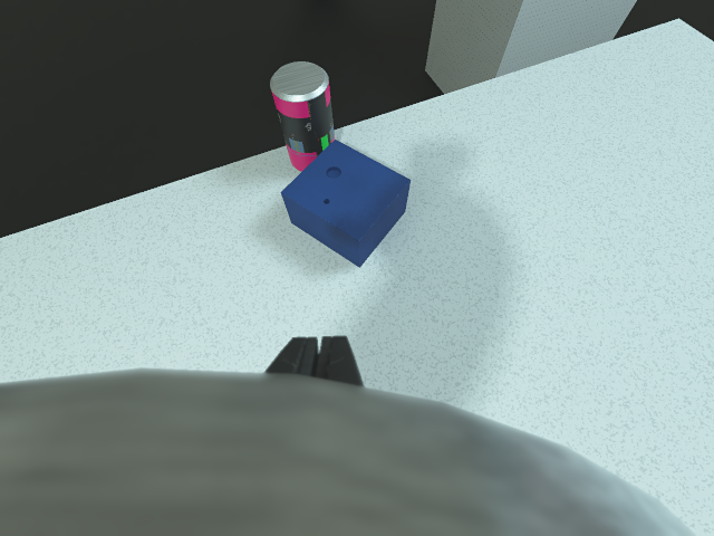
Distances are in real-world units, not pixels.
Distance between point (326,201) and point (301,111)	0.10 m
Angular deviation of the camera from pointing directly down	26 degrees
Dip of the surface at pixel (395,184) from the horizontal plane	1 degree
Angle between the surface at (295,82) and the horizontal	0 degrees
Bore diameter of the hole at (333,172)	0.02 m
